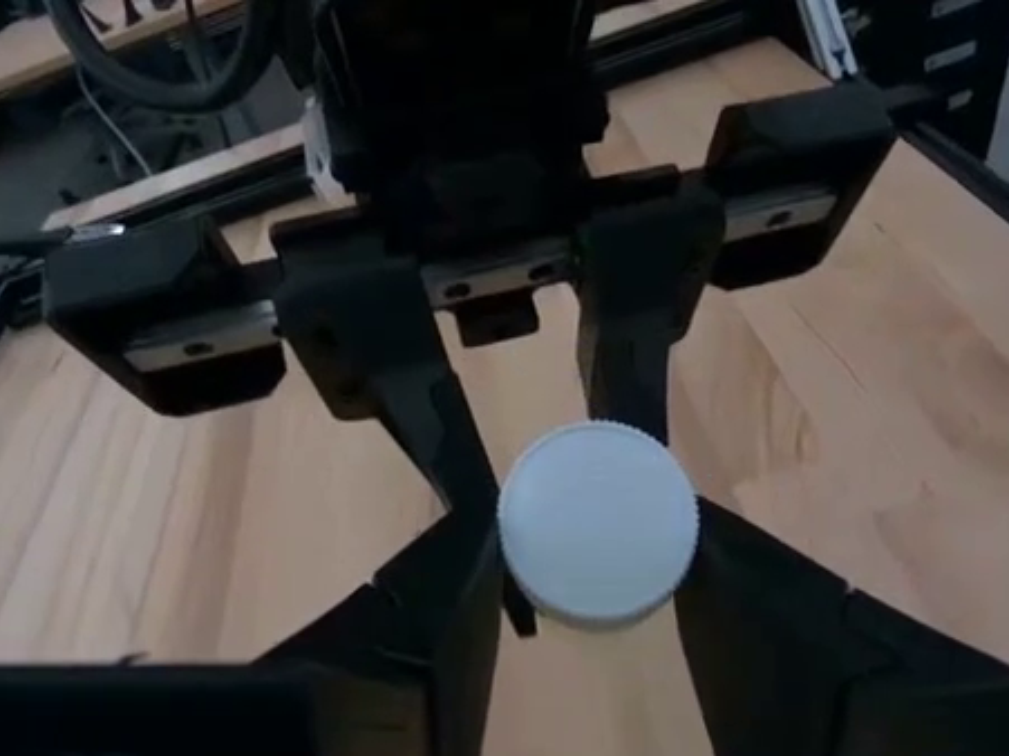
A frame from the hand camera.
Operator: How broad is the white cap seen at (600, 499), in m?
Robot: Roughly 0.025 m.
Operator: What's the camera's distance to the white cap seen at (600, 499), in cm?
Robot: Depth: 9.5 cm.
